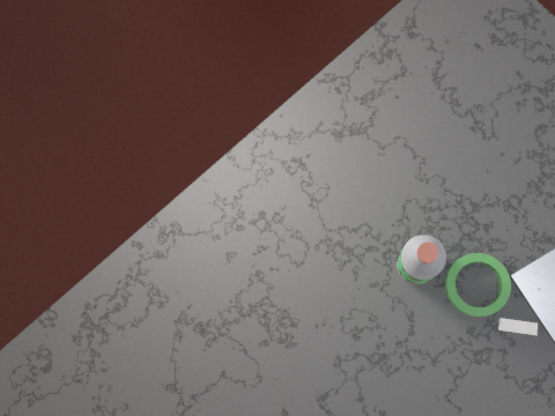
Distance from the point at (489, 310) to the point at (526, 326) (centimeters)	6.9 cm
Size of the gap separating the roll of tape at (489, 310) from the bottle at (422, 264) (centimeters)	1.9 cm
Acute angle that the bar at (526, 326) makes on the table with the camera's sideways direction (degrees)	9°
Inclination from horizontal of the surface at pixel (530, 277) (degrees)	0°
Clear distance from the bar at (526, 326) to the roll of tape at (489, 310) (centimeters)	1.3 cm
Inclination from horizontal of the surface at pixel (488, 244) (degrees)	0°
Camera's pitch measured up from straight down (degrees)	13°
